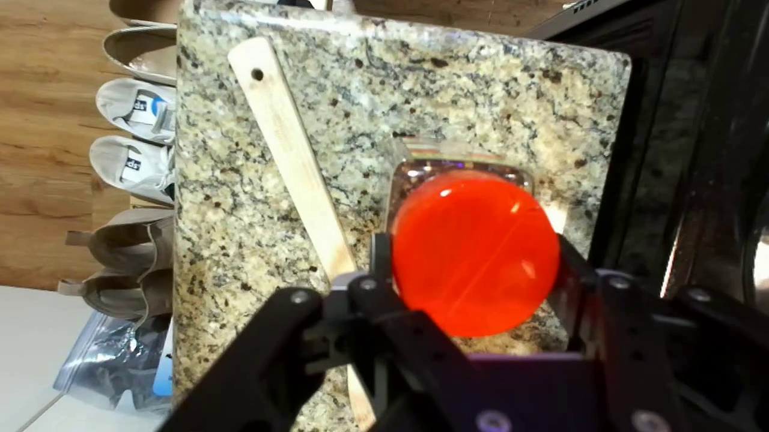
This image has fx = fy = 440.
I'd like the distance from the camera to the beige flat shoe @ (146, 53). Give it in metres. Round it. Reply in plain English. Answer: Relative to the camera, the beige flat shoe @ (146, 53) sits at a depth of 0.61 m.
